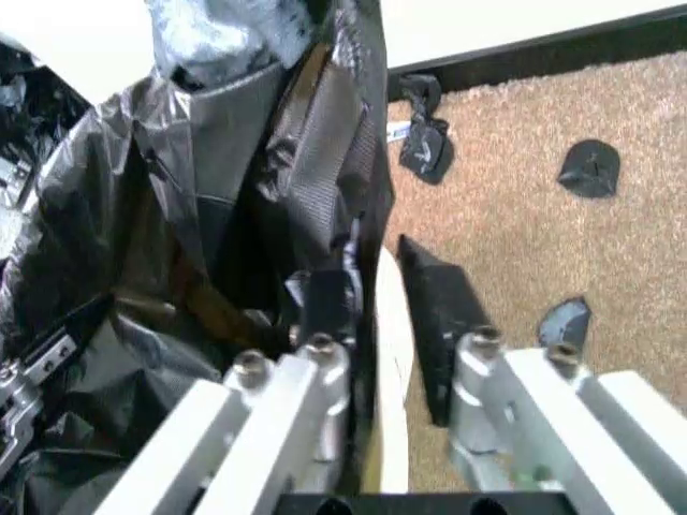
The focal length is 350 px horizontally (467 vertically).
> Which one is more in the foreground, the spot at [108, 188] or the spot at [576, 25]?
spot at [108, 188]
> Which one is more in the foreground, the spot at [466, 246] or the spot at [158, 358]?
spot at [158, 358]
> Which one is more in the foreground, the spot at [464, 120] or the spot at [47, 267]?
spot at [47, 267]
